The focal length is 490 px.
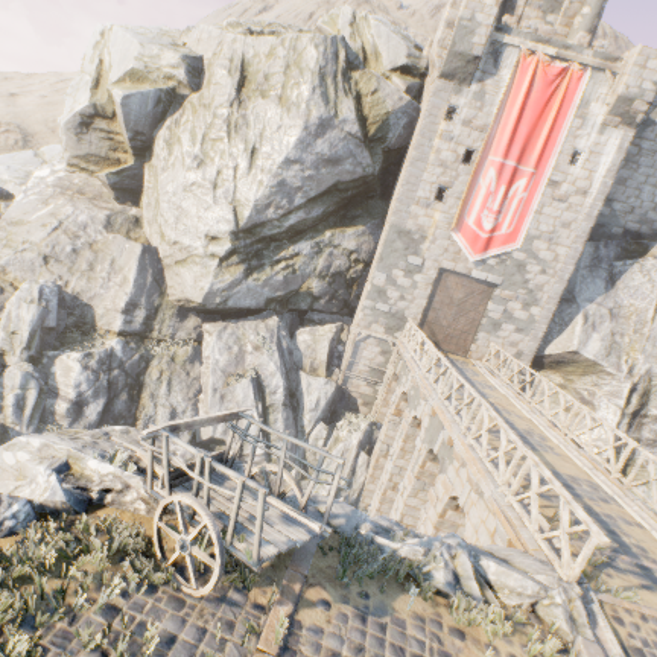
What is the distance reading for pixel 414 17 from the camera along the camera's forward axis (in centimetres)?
8653

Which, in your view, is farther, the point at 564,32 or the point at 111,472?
the point at 564,32

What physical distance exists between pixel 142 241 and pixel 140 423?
10.4 meters

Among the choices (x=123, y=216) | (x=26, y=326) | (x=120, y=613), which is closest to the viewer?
(x=120, y=613)

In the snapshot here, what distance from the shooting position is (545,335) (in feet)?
88.2

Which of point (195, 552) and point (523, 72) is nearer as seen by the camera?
point (195, 552)

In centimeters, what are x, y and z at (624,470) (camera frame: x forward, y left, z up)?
(2413, -1367, -678)

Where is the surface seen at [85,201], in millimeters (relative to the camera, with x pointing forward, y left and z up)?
(27103, 13960, 7226)

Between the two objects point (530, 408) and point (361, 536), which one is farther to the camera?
point (530, 408)

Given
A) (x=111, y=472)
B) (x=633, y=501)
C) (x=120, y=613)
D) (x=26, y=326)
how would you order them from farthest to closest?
(x=26, y=326) > (x=633, y=501) > (x=111, y=472) > (x=120, y=613)

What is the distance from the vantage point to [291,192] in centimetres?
2429

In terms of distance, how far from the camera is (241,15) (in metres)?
79.4

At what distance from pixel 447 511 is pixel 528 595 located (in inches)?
261

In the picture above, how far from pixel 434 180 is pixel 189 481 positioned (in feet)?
69.6

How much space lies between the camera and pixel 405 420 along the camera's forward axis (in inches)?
802

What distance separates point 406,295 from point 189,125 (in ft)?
47.4

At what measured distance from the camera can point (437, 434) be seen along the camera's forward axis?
53.7 feet

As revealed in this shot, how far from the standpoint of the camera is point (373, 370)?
26.2 m

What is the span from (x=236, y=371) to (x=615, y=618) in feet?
62.9

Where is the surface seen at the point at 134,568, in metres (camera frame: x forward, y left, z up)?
(5.31, 2.30, -2.84)

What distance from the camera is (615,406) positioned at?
24.8 m

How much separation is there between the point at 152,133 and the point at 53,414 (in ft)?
52.9

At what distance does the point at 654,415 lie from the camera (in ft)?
80.0
